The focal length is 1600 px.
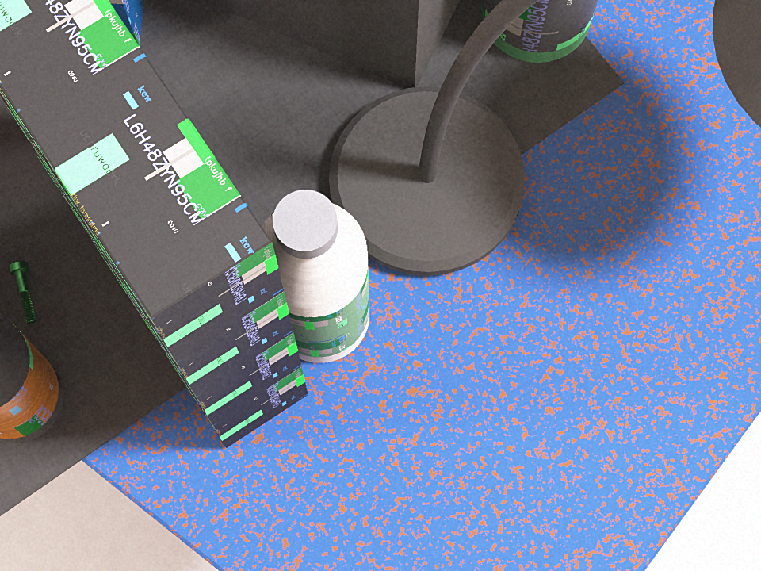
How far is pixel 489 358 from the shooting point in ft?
2.997

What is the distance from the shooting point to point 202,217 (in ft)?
2.033

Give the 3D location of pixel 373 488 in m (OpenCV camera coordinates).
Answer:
(-0.004, 0.113, 0.894)

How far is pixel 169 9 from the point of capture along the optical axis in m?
0.969

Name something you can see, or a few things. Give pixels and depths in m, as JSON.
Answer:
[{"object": "bolt", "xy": [23, 289], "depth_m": 0.914}]

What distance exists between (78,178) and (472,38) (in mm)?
209

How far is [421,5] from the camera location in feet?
2.780

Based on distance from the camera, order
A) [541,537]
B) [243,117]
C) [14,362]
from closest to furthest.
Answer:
[14,362]
[541,537]
[243,117]

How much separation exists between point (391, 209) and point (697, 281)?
0.181 meters

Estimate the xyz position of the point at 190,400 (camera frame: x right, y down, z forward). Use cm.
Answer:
(-10.8, 6.5, 90.7)

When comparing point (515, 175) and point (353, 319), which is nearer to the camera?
point (353, 319)

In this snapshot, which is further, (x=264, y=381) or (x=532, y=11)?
(x=532, y=11)

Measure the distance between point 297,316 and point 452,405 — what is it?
0.137 meters

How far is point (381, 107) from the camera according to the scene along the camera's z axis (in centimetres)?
93.2

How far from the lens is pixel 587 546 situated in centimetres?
88.5

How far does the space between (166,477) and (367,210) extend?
188mm

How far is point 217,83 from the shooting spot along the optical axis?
37.64 inches

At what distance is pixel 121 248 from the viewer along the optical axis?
0.616 meters
